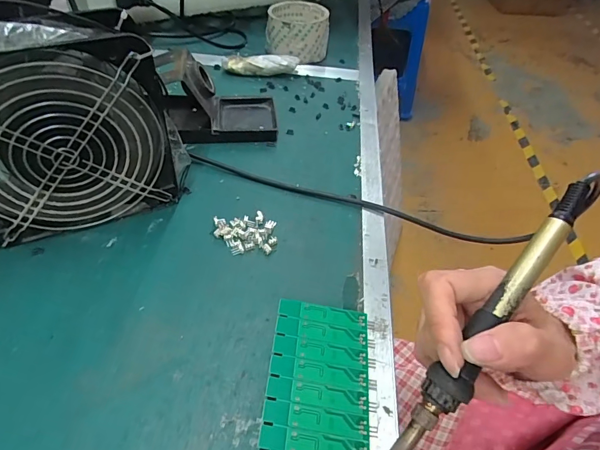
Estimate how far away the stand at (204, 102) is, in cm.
42.1
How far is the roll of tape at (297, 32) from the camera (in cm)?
56.3
